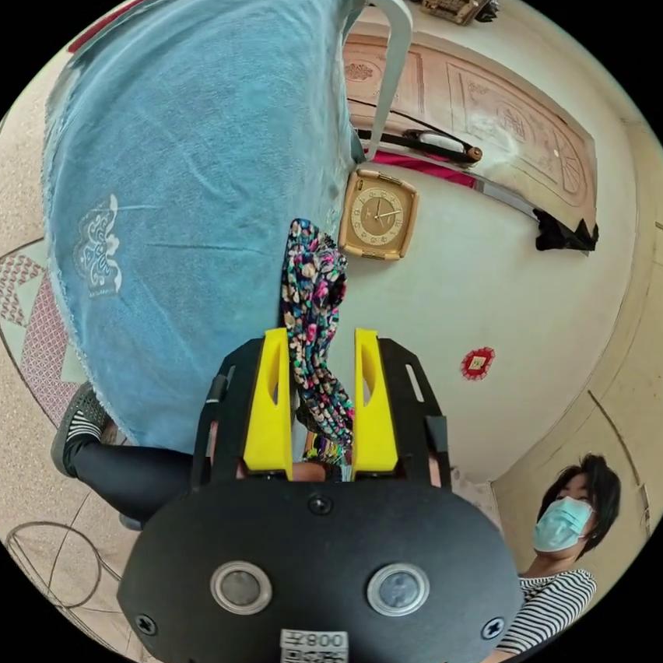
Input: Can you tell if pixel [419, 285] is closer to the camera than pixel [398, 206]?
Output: Nope
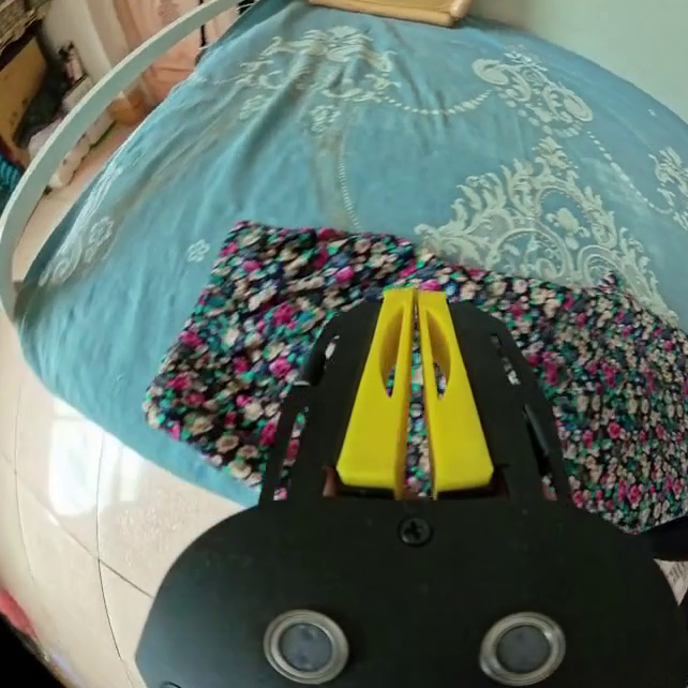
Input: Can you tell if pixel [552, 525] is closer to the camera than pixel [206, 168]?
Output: Yep
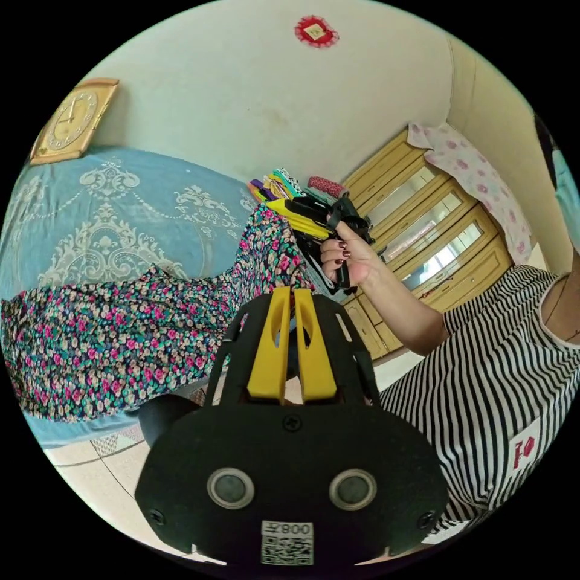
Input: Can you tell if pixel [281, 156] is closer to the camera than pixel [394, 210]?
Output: Yep
